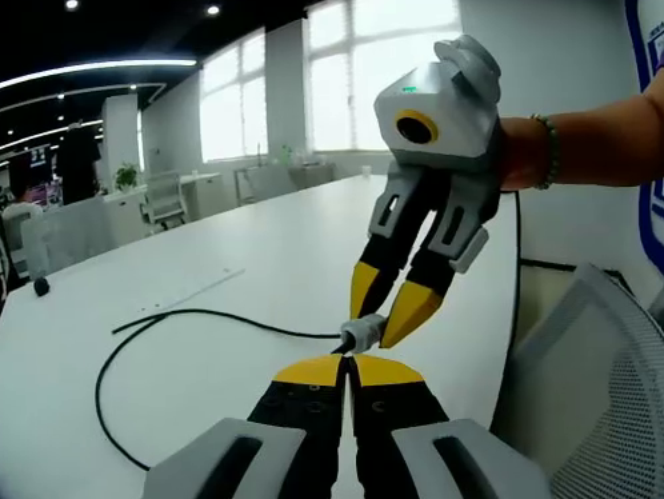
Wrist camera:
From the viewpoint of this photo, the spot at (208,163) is 463cm away.
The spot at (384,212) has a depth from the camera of 21cm.
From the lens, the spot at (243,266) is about 69cm away.
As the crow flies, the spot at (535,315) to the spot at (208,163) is 519cm.
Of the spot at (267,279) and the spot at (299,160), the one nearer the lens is the spot at (267,279).
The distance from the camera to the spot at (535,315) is 150cm.
